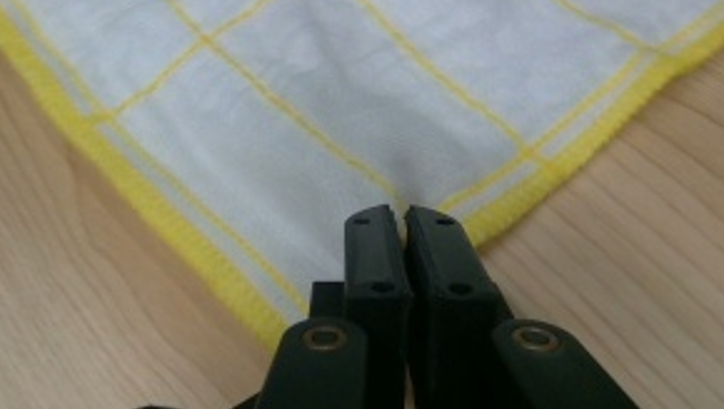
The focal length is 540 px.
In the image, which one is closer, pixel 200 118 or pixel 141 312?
pixel 141 312

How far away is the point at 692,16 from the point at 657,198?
0.064 meters

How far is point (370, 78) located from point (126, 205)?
0.235 ft

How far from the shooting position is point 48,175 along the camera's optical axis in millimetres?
134

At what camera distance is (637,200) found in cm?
13.4

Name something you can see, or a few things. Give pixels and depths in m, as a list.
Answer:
- cloth [315, 91]: 0.145 m

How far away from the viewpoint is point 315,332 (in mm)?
71

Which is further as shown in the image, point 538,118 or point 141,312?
point 538,118

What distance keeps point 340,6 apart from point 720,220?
115 mm

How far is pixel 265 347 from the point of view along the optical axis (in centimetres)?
11.3

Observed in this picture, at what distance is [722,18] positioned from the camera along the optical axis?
0.531ft

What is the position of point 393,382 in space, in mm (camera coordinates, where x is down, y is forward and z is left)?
(26, 76, -4)

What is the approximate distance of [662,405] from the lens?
0.369 ft

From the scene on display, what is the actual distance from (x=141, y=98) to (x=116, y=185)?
1.04 inches

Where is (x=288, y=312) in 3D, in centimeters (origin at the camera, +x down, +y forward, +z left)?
(2.1, 10.3, 1.4)

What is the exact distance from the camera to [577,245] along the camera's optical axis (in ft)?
0.421

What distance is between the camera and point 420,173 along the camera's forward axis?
0.426ft
